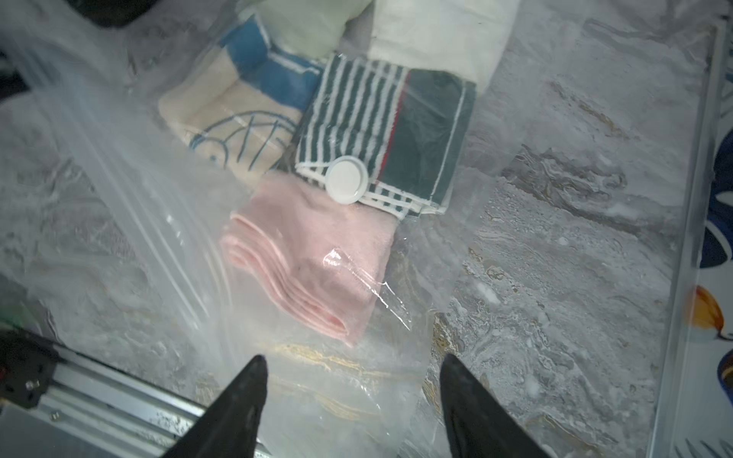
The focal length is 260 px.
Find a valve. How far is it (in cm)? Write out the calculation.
Location: (346, 179)
Edge pixels: (326, 171), (367, 188)
Apparent span = √((367 − 326)² + (188 − 171)²) = 44 px
True span ≈ 5.6 cm
Depth = focal length × true span ÷ apparent span = 260 × 5.6 ÷ 44 = 33.1 cm
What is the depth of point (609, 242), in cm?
33.5
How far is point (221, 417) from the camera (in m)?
0.065
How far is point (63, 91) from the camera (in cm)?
41.3
